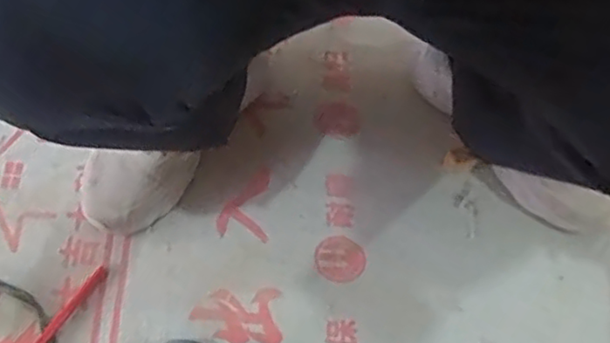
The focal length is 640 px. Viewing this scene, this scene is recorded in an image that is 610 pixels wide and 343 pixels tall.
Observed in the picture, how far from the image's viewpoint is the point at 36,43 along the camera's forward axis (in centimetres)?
29.7

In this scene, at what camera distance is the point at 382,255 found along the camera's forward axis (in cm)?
67.9

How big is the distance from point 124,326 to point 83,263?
0.08 metres

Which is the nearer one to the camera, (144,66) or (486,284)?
(144,66)

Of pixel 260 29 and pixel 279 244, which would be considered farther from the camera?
pixel 279 244

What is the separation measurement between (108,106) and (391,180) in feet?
1.45

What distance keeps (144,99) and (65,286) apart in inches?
13.65

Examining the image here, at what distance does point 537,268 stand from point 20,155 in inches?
22.40

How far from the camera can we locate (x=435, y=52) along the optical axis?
0.74 m

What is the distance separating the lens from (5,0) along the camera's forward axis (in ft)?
0.92

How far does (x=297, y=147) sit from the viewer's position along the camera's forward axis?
0.74 m

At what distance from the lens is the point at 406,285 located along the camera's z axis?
0.67m

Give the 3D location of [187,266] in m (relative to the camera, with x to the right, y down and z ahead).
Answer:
(-0.122, 0.099, 0.649)

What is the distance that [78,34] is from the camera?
312 millimetres

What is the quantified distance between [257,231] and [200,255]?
6.7 centimetres

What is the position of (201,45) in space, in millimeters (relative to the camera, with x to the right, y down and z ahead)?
(-60, -71, 366)

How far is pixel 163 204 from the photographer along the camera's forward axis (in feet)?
2.17

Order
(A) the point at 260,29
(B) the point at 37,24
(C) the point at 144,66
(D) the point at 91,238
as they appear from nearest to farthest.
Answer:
(B) the point at 37,24, (C) the point at 144,66, (A) the point at 260,29, (D) the point at 91,238

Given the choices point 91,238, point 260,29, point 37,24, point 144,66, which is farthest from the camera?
point 91,238

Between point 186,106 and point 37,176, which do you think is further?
point 37,176

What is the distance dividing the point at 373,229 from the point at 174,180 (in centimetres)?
21.8

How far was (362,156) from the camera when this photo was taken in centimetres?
74.0

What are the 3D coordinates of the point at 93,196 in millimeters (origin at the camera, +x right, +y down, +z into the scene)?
(-213, 25, 626)
